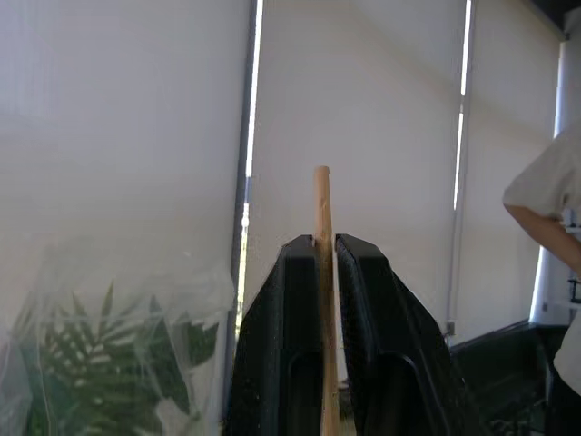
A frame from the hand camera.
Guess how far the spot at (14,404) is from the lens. About 25.9 centimeters from the camera.
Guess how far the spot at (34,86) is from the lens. About 48.8 centimeters from the camera.
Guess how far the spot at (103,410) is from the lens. About 32.1 centimeters from the camera.
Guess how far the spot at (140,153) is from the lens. About 59.2 centimeters from the camera.
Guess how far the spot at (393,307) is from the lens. About 6.7 centimeters from the camera.
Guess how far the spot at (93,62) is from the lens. About 52.8 centimeters from the camera.
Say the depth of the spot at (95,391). The depth is 31.4 centimeters.
